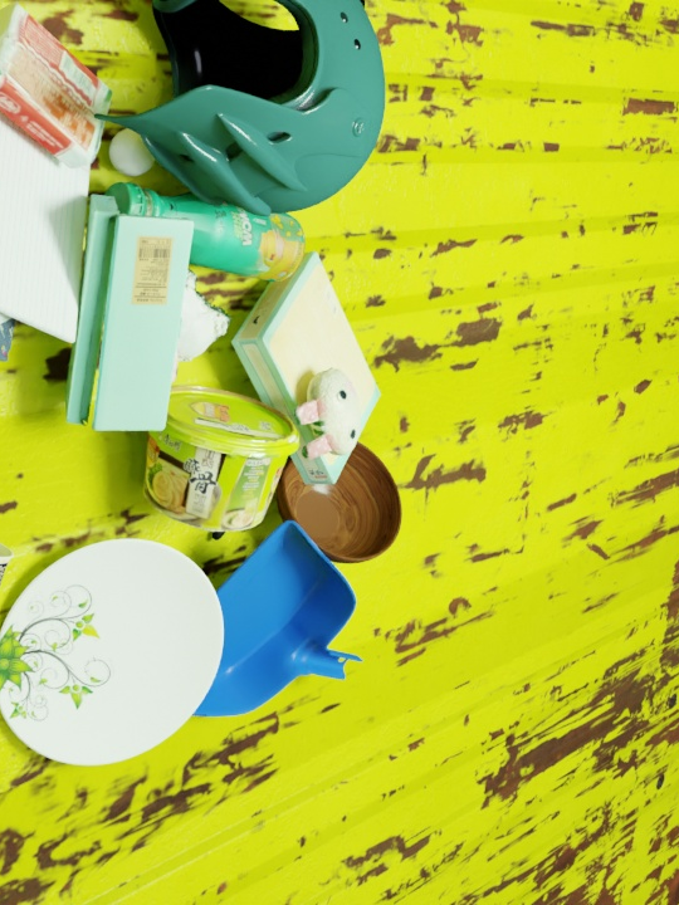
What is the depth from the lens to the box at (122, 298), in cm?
96.9
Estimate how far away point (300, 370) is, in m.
1.151
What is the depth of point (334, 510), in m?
1.208
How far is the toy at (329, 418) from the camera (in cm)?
112.4
